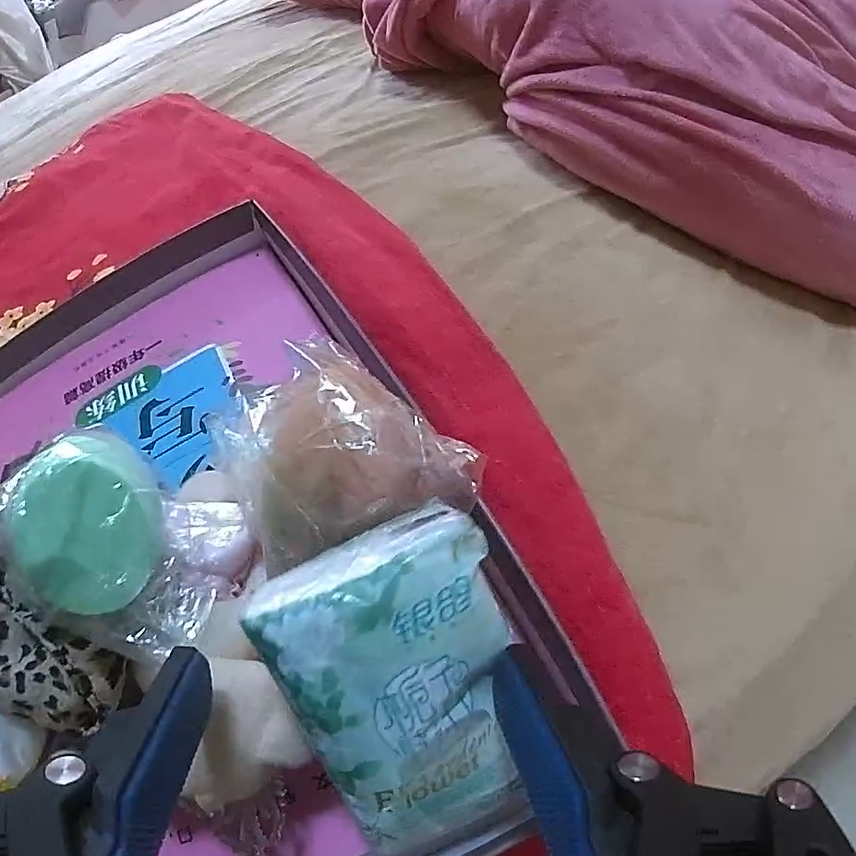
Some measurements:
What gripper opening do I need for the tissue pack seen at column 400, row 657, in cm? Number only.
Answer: 5.0
